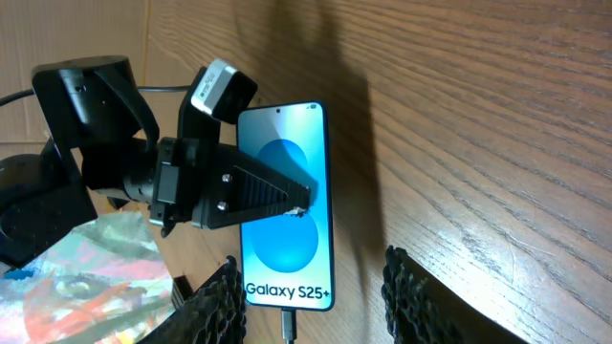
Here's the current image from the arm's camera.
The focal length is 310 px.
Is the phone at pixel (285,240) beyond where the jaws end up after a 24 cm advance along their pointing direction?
No.
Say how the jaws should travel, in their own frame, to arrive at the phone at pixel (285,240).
Left by 1.4 cm / down by 7.5 cm / forward by 12.0 cm.
